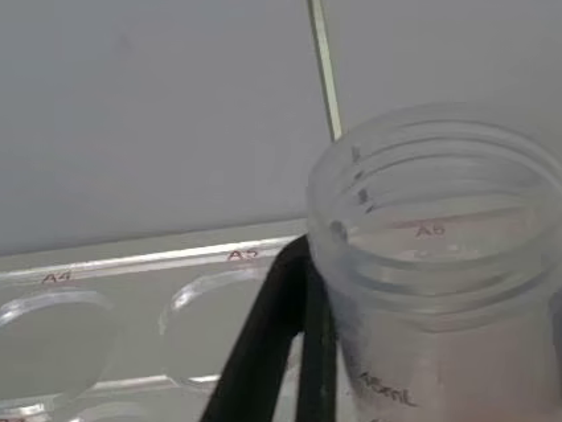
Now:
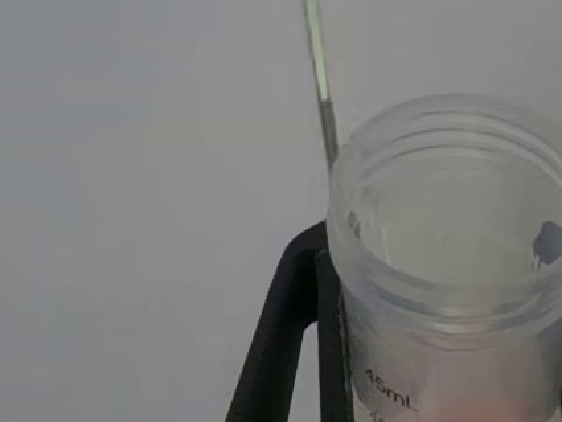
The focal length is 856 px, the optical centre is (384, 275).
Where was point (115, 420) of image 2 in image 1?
out of view
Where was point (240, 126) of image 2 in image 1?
out of view
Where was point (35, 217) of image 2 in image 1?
out of view
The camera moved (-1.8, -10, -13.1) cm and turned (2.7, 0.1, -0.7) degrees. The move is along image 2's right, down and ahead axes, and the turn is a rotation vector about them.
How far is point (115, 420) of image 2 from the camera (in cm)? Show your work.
Same point in image 1: out of view, so can't triangulate
Depth ≈ 40.7 cm
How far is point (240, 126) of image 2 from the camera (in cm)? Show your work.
Same point in image 1: out of view, so can't triangulate
Depth ≈ 30.5 cm
